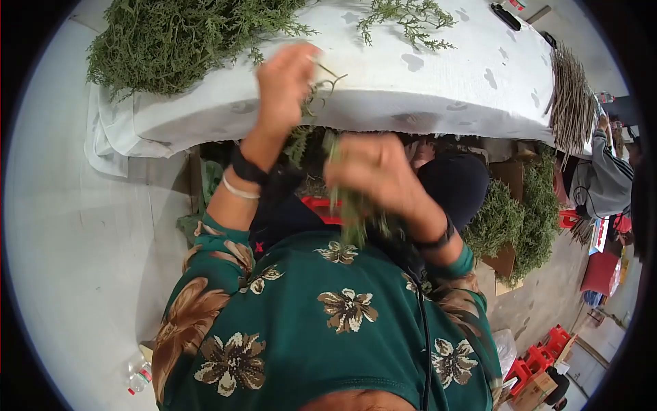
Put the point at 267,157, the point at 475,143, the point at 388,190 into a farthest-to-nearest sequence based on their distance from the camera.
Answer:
1. the point at 475,143
2. the point at 267,157
3. the point at 388,190

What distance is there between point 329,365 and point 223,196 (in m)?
0.25

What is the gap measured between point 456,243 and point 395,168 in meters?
0.17

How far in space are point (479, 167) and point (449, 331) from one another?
0.32 meters

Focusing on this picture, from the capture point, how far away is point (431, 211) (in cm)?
22.1

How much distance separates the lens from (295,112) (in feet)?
0.79

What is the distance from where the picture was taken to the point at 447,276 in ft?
0.96

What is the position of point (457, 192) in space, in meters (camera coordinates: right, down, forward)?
(0.254, -0.034, 0.351)

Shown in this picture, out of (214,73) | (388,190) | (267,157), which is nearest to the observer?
(388,190)

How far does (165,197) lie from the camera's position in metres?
0.86

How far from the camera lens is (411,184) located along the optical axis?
0.640ft

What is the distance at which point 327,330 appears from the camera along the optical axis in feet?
0.59

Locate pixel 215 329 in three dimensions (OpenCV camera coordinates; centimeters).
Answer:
(-10.7, 11.5, 15.7)

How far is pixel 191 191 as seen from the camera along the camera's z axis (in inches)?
44.02

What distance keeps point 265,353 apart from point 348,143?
0.21 meters

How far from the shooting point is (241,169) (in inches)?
10.16

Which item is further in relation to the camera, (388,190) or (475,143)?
(475,143)

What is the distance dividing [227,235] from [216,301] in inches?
4.54

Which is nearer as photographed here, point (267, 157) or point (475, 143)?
point (267, 157)

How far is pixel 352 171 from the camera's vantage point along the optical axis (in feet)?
0.60

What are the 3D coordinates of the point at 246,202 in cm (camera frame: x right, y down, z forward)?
(-11.7, -1.1, 29.0)

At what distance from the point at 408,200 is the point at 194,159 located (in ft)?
4.20
